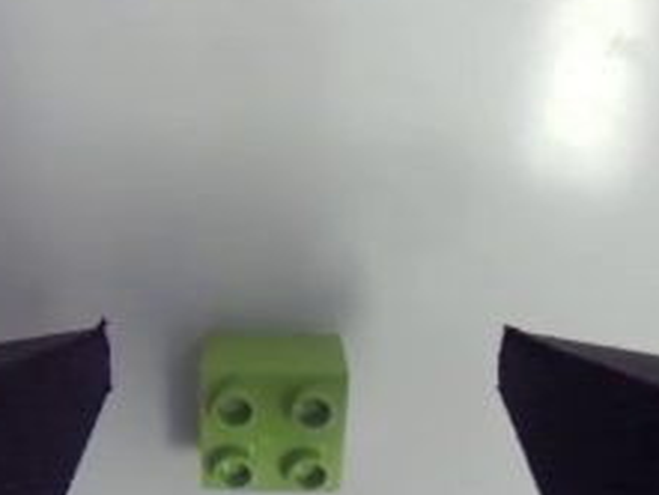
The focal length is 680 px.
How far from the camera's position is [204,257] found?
15.2 centimetres

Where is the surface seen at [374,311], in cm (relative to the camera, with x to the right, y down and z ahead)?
(1.0, 1.5, 15.8)

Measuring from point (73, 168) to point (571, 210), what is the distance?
116mm

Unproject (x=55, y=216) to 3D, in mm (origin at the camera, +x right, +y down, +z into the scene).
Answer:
(-63, -6, 146)

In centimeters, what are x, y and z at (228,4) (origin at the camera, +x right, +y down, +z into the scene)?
(-2.2, -5.1, 13.7)

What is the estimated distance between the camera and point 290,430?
5.58 inches

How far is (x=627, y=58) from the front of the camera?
147 millimetres

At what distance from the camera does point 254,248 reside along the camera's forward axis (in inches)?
5.98

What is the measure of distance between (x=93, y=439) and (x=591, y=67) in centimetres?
15.3

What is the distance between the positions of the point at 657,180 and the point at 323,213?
8.4cm

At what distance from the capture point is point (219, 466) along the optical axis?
13.8cm

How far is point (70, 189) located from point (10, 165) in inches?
0.61

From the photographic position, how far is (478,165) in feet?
0.494

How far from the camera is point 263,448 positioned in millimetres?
142

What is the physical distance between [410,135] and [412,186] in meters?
0.011

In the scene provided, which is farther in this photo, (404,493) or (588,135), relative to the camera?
(404,493)

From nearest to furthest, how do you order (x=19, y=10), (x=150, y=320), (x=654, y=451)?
(x=654, y=451) → (x=19, y=10) → (x=150, y=320)

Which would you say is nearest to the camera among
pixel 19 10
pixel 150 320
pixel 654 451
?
pixel 654 451

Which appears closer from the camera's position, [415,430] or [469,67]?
[469,67]

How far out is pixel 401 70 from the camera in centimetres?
14.4

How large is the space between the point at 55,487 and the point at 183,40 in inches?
3.71

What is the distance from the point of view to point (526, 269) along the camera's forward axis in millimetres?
158
